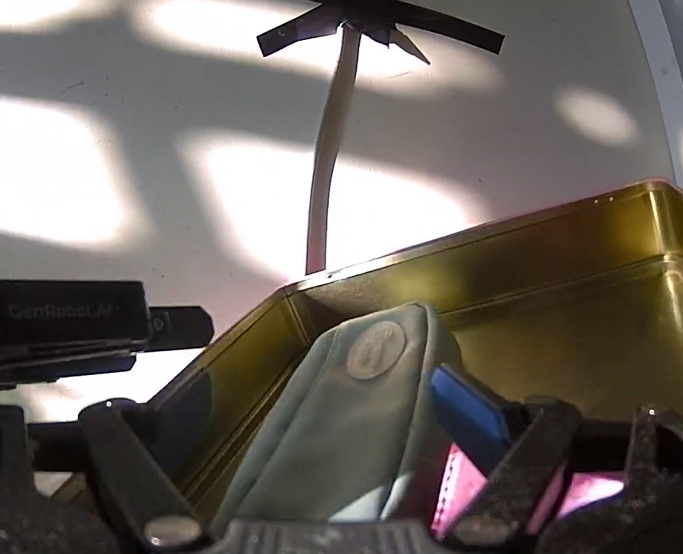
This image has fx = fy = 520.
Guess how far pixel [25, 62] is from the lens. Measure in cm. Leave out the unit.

34.8

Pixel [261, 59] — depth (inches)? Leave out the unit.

14.6

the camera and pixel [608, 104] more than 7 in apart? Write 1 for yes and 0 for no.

1

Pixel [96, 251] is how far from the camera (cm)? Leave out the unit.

40.1

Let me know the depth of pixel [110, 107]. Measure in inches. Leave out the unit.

14.5

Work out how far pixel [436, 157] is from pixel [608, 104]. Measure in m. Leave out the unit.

0.173

